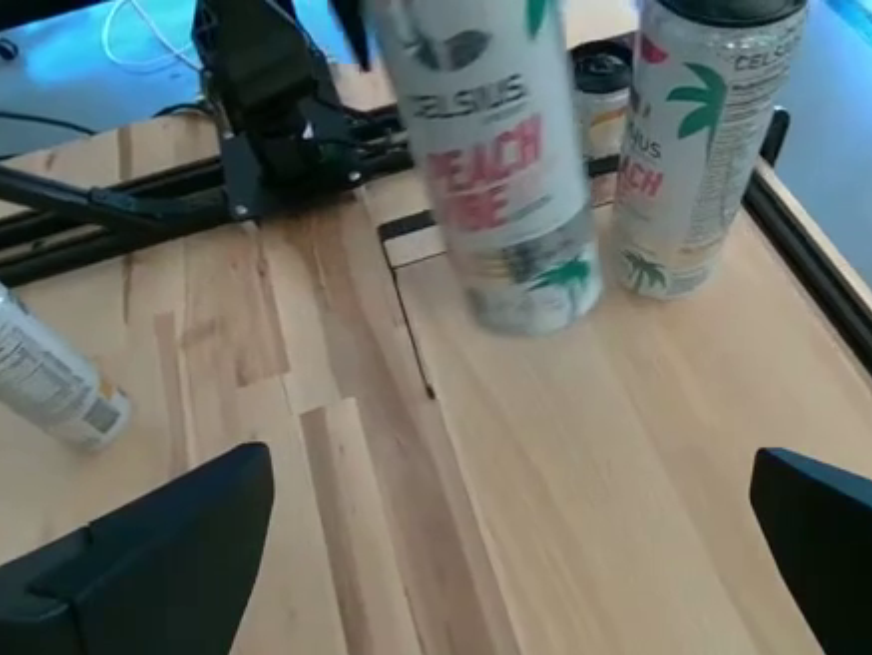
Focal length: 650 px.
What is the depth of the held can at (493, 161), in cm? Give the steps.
True size: about 5.3 cm
Endpoints: (422, 172), (579, 149)
Size in pixels = sqrt((579 - 422)^2 + (172 - 149)^2) = 159 px
Depth = focal length * true size / size in pixels = 650 * 5.3 / 159 = 21.7 cm
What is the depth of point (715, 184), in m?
0.269
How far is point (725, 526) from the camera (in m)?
0.279
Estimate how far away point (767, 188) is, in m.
0.549
